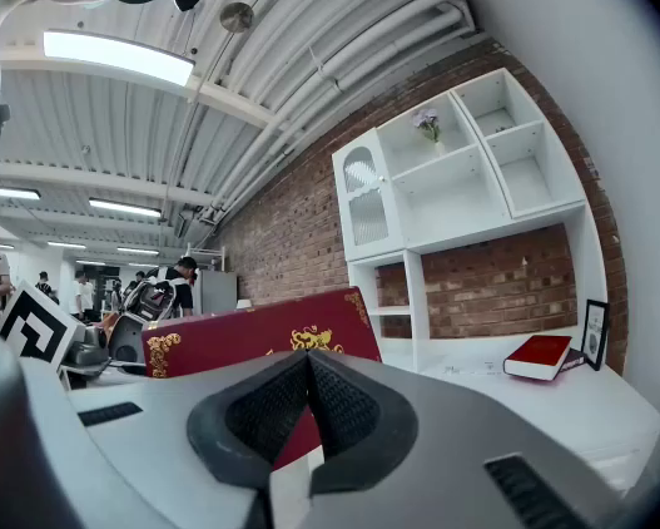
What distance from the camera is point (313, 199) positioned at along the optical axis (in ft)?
5.229

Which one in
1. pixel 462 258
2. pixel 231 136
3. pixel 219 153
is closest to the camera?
pixel 462 258

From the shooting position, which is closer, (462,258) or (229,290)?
(462,258)

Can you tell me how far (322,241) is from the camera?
4.914 ft

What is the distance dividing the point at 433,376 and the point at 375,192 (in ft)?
2.671

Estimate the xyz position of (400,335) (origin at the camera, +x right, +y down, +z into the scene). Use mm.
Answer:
(409, 408, 1046)

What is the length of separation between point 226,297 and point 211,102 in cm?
224.5

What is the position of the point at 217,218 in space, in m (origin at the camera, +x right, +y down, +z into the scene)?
(-1.882, -0.765, 2.773)

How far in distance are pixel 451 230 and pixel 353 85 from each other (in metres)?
1.294

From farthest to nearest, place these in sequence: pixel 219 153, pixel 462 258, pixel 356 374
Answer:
pixel 219 153 > pixel 462 258 > pixel 356 374

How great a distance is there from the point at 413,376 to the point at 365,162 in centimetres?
100.2

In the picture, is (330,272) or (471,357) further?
(330,272)

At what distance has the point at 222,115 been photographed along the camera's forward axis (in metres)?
1.422

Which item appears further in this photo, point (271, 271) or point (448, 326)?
point (271, 271)

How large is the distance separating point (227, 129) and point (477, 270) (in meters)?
2.495

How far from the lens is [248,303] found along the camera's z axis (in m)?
2.106

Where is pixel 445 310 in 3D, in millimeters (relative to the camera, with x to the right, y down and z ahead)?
(592, 235, 899)

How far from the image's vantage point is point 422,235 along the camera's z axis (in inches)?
36.86

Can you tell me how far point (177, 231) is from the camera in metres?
3.201

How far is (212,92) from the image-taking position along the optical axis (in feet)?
3.454

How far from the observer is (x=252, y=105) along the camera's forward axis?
1346 millimetres

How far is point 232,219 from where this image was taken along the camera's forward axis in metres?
2.869

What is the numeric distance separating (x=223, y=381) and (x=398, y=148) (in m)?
1.240
